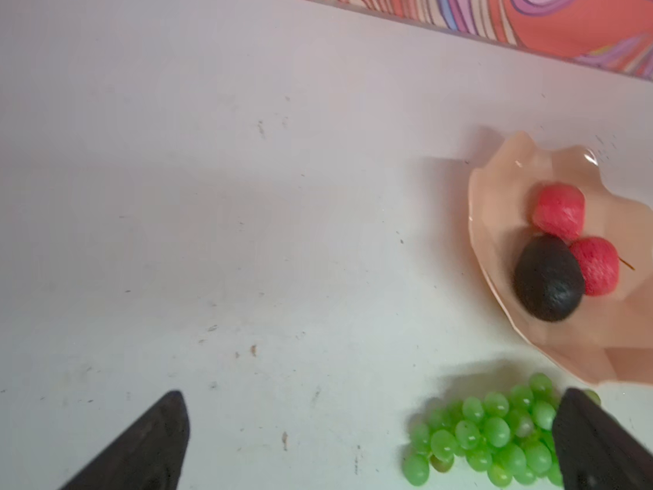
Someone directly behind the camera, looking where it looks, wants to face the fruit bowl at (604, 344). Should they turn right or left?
right
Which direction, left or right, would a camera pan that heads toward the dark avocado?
right
